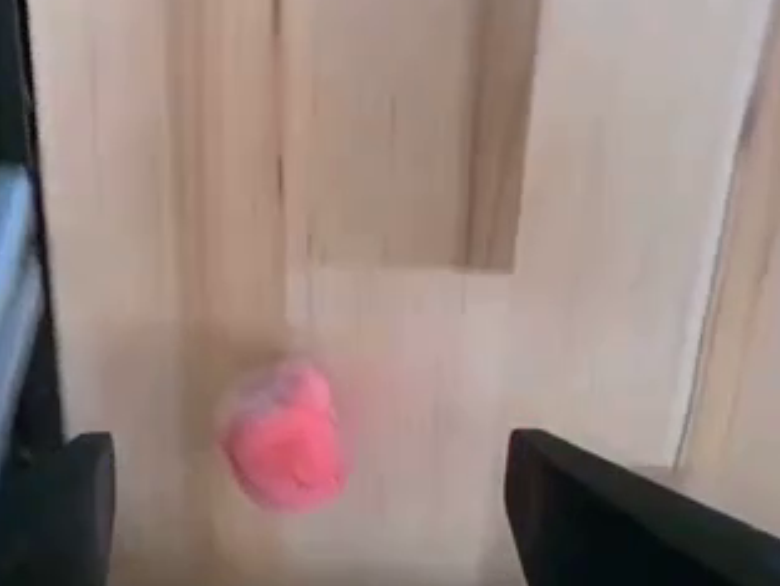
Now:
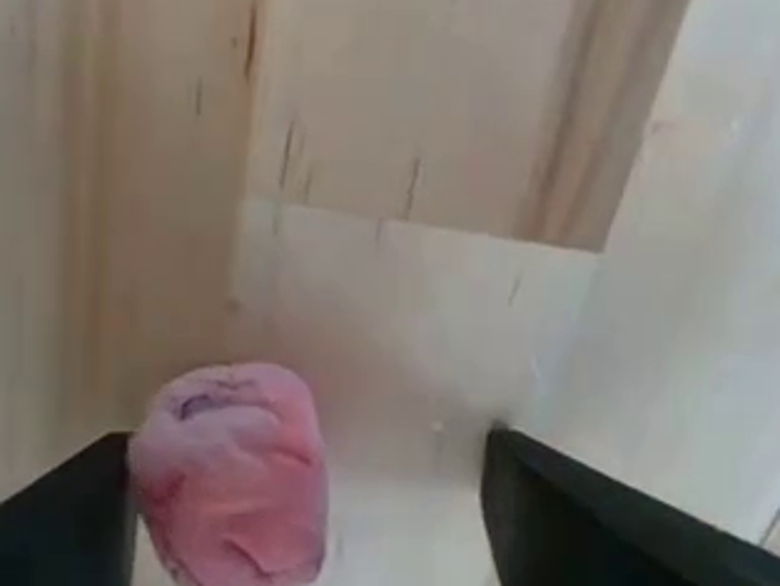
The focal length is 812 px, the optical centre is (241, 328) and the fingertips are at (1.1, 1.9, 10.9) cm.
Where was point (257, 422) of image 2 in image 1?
[290, 389]
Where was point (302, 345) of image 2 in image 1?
[331, 360]
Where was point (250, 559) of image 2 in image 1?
[292, 474]
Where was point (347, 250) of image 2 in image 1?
[354, 293]
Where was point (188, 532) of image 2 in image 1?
[249, 459]
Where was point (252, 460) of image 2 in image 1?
[287, 410]
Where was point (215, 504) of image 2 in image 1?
[264, 439]
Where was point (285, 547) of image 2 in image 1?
[314, 465]
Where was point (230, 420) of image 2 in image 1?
[273, 390]
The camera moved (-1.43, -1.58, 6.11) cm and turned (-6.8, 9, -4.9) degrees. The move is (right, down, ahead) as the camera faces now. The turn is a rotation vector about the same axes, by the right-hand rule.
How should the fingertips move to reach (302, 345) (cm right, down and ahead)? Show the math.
Same point in image 1: (331, 360)
Lens distortion: small
Without the rotation = (331, 360) rotated by (6.8, -9, 4.9) degrees = (204, 266)
Shift in x = 204 − 302 = -98 px
Pixels from centre = 204 − 241 = -37 px
Depth = (focal length × move right − pixels from centre × move ahead) / shift = (812 × (-1.43) − (-37) × 6.11) / (-98) = (-1161.16 − (-226.07)) / (-98) = -935.09 / (-98) = 9.5 cm
Right of the camera = (x − centre x) × depth / focal length = (302 − 241) × 9.5 / 812 = 0.7 cm
Down from the camera = (y − centre y) × depth / focal length = (345 − 328) × 9.5 / 812 = 0.2 cm
Offset = (right, down, depth) − fingertips = (0.7, 0.2, 9.5) − (1.1, 1.9, 10.9) = (-0.4, -1.7, -1.4) cm
Between the fingers? no
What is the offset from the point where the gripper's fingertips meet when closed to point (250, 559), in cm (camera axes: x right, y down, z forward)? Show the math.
Same point in image 1: (292, 474)
Lens distortion: small
Without the rotation = (292, 474) rotated by (6.8, -9, 4.9) degrees = (156, 375)
Shift in y = 375 − 559 = -184 px
Pixels from centre = 375 − 328 = 47 px
Depth = (focal length × move down − pixels from centre × move ahead) / shift = (812 × (-1.58) − 47 × 6.11) / (-184) = (-1282.96 − 287.17) / (-184) = -1570.13 / (-184) = 8.5 cm
Right of the camera = (x − centre x) × depth / focal length = (250 − 241) × 8.5 / 812 = 0.1 cm
Down from the camera = (y − centre y) × depth / focal length = (559 − 328) × 8.5 / 812 = 2.4 cm
Offset = (right, down, depth) − fingertips = (0.1, 2.4, 8.5) − (1.1, 1.9, 10.9) = (-1.0, 0.5, -2.4) cm
Between the fingers? yes
